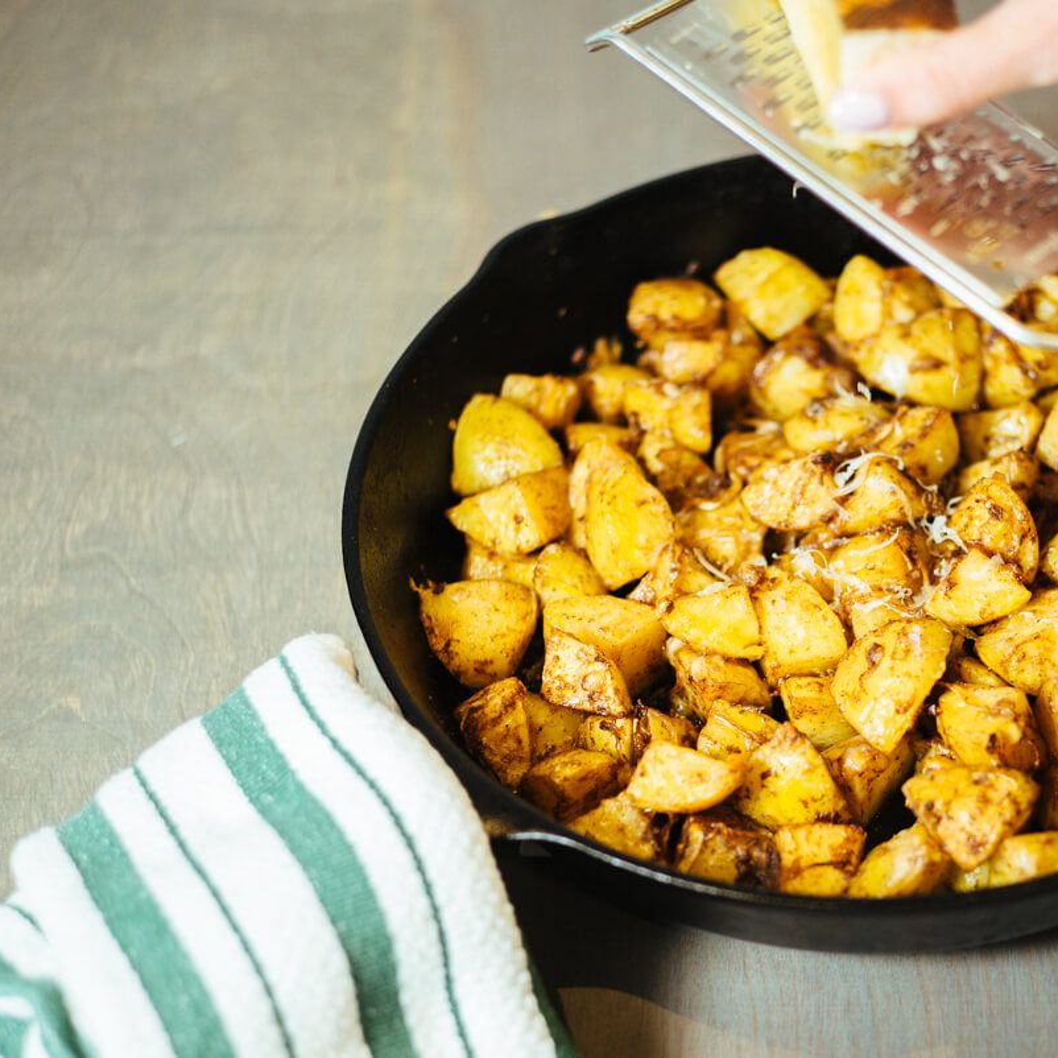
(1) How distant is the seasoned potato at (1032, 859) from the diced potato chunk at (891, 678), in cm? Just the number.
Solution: 7
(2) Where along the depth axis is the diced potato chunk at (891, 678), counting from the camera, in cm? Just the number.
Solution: 60
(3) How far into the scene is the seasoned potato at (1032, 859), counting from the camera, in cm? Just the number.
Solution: 56
